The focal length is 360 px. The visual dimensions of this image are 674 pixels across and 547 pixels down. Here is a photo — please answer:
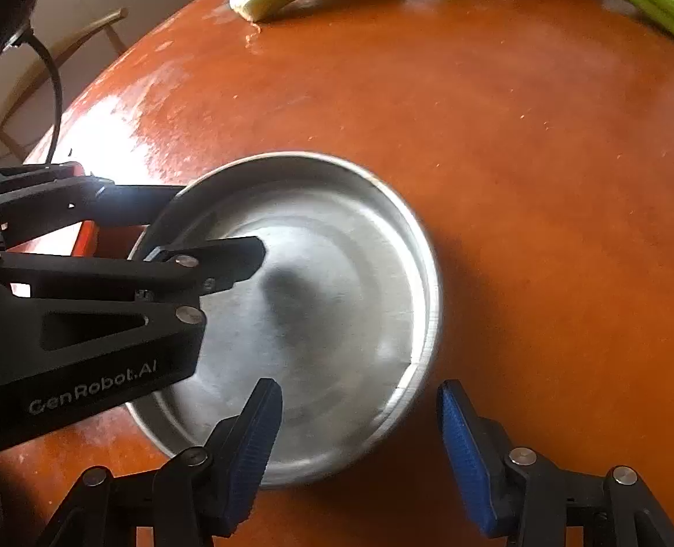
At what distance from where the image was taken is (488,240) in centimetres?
14.9

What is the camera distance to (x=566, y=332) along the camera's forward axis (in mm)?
127

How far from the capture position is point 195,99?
22.9 cm

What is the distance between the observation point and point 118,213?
0.135 metres

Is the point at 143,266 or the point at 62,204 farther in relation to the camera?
the point at 62,204

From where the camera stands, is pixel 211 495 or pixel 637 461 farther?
pixel 637 461

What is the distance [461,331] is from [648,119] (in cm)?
22.3

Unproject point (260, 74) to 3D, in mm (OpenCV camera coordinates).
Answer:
(-57, -144, 226)

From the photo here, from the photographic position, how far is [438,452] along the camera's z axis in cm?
11.8

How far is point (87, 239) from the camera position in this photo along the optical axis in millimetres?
154

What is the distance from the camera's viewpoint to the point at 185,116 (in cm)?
22.1

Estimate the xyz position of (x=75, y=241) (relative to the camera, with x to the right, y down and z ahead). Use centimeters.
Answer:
(-13.5, -1.8, 14.8)

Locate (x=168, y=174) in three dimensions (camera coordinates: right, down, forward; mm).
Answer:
(-105, -62, 200)

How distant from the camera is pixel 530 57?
0.655ft

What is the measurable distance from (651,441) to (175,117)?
0.341 meters

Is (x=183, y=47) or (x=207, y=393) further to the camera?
(x=183, y=47)

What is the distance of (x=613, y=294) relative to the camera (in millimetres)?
129

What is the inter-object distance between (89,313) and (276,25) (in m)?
0.298

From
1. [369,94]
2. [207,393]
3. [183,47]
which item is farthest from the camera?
[183,47]

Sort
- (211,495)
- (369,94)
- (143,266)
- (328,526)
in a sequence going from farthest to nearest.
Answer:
(369,94) > (328,526) > (143,266) > (211,495)

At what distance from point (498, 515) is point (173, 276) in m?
0.101

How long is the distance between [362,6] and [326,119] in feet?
0.536

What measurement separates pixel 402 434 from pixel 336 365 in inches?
1.45
